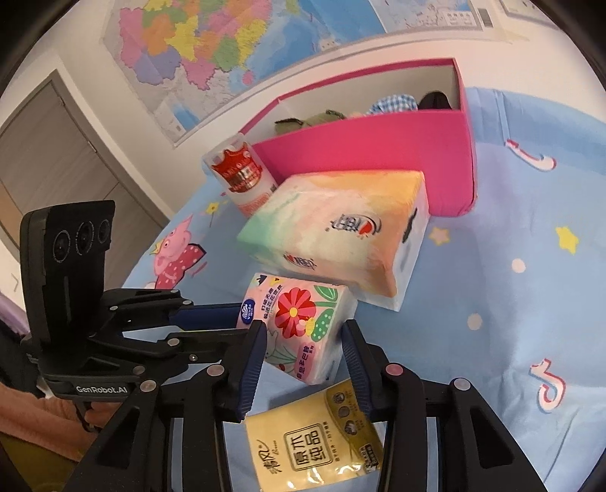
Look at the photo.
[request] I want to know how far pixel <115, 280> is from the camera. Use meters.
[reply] About 1.113 m.
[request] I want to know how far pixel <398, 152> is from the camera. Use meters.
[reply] About 0.138 m.
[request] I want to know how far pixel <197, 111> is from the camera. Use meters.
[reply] About 0.475 m.
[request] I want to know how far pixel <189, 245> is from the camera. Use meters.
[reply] About 0.356 m.
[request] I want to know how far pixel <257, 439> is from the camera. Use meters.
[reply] About 0.101 m.
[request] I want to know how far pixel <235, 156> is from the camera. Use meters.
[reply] About 0.173 m.
